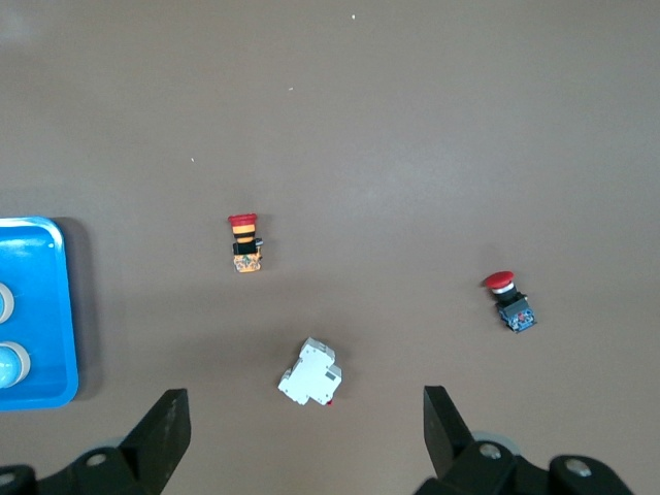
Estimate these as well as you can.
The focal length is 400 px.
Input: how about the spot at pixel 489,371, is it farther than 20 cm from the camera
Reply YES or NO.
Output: YES
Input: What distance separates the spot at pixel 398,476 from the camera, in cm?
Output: Maybe 57.7 cm.
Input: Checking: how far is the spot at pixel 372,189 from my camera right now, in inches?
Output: 21.7 in or so.
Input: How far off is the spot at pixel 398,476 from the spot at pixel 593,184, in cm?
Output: My estimate is 49.7 cm.
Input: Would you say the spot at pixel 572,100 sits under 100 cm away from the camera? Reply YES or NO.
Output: YES
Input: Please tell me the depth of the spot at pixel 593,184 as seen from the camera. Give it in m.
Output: It's 0.543 m away.
